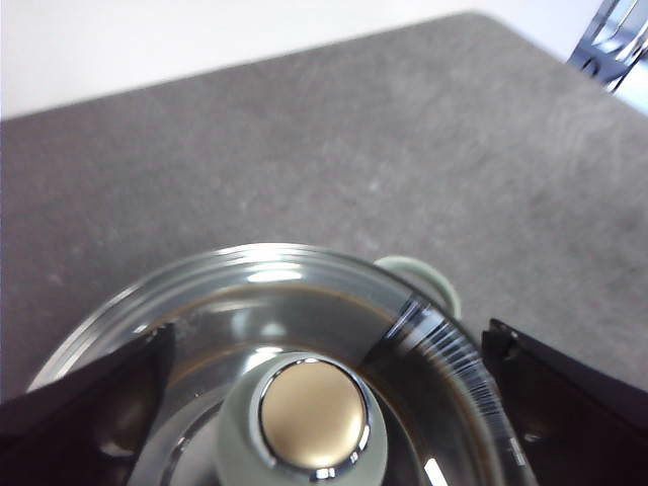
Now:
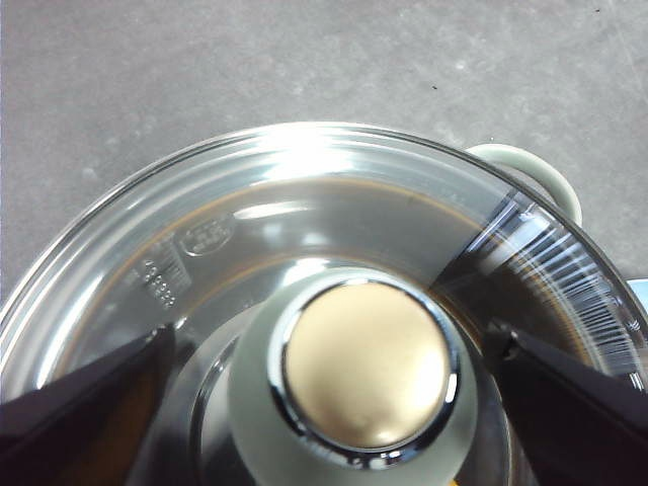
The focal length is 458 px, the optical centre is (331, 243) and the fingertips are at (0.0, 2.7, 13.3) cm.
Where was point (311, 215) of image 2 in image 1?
[266, 312]
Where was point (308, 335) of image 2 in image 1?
[276, 395]
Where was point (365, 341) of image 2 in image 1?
[313, 399]
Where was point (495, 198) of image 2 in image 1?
[402, 299]
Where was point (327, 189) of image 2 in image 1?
[278, 292]
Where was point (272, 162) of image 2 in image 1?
[238, 272]
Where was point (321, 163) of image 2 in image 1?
[274, 273]
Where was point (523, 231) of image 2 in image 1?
[425, 324]
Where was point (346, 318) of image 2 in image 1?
[301, 384]
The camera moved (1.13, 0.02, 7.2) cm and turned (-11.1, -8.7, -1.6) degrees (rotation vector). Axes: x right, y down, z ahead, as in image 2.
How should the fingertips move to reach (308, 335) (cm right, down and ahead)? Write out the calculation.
In image 1: (276, 395)
Lens distortion: small
With the camera's turn undone = (276, 395) rotated by (11.1, 8.7, 1.6) degrees = (344, 300)
Shift in x = 344 - 308 = 36 px
Pixels from centre = 344 - 331 = 13 px
Depth = (focal length · move right - pixels from centre · move ahead) / shift = (458 · 1.13 - 13 · 7.2) / 36 = (517.54 - 93.6) / 36 = 423.94 / 36 = 11.8 cm
Right of the camera = (x - centre x) · depth / focal length = (308 - 331) · 11.8 / 458 = -0.6 cm
Down from the camera = (y - centre y) · depth / focal length = (335 - 243) · 11.8 / 458 = 2.4 cm
From the fingertips = (right, down, depth) - fingertips = (-0.6, 2.4, 11.8) - (0.0, 2.7, 13.3) = (-0.6, -0.3, -1.5) cm
Between the fingers? yes
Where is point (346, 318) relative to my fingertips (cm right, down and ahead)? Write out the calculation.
In image 1: (301, 384)
Lens distortion: small
With the camera's turn undone = (301, 384) rotated by (11.1, 8.7, 1.6) degrees = (368, 291)
Shift in y = 291 - 318 = -27 px
Pixels from centre = 291 - 243 = 48 px
Depth = (focal length · move down - pixels from centre · move ahead) / shift = (458 · 0.02 - 48 · 7.2) / (-27) = (9.16 - 345.6) / (-27) = -336.44 / (-27) = 12.5 cm
Right of the camera = (x - centre x) · depth / focal length = (346 - 331) · 12.5 / 458 = 0.4 cm
Down from the camera = (y - centre y) · depth / focal length = (318 - 243) · 12.5 / 458 = 2.0 cm
From the fingertips = (right, down, depth) - fingertips = (0.4, 2.0, 12.5) - (0.0, 2.7, 13.3) = (0.4, -0.7, -0.8) cm
Between the fingers? yes
